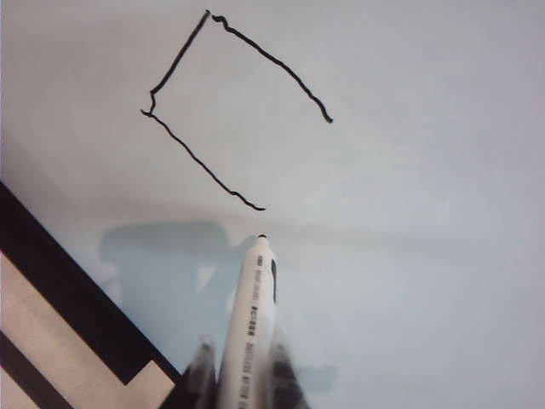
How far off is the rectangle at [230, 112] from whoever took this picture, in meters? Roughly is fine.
Depth: 0.19 meters.
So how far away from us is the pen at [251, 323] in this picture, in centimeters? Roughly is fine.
11 centimeters or so.
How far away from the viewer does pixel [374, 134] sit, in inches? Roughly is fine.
Close to 6 inches.
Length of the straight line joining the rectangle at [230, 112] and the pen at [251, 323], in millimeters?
It's about 110 millimeters.
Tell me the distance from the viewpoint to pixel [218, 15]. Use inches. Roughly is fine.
7 inches, roughly.
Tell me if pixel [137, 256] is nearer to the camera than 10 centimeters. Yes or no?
no
